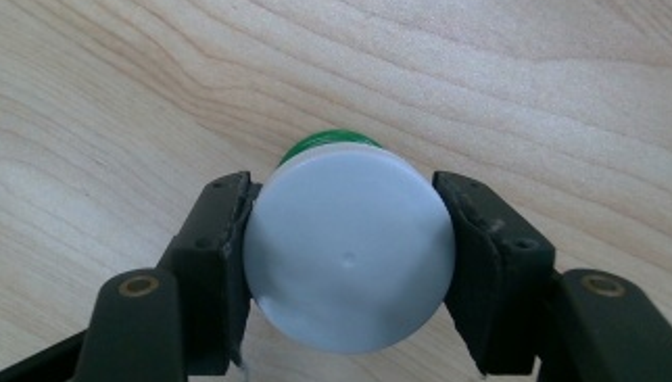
140 mm: is pixel [441, 224] farther than that from the camera? Return a boolean.
=> False
farther from camera: pixel [493, 270] or pixel [105, 138]?
=> Pixel [105, 138]
Locate a round white cap with one point.
=> [347, 257]
